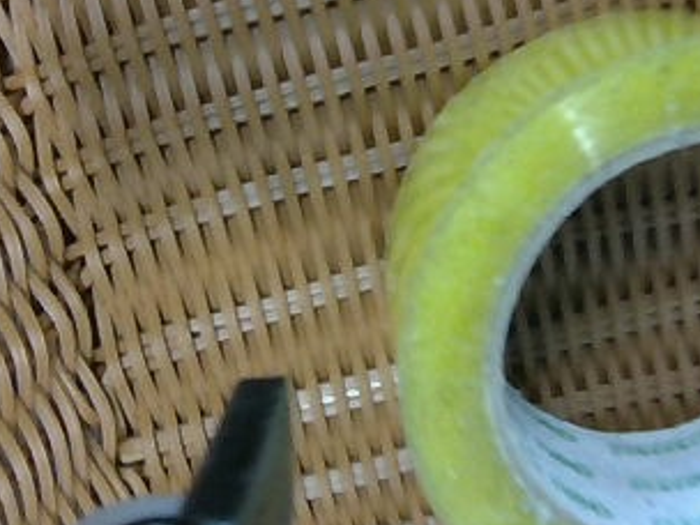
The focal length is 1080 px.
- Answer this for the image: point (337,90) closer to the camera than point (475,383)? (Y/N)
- N
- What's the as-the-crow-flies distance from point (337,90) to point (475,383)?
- Straight line: 0.074 meters.
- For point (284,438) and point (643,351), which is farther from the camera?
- I'd go with point (643,351).
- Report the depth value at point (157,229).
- I'd estimate 0.231 meters.
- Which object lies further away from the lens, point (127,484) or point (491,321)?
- Probably point (127,484).
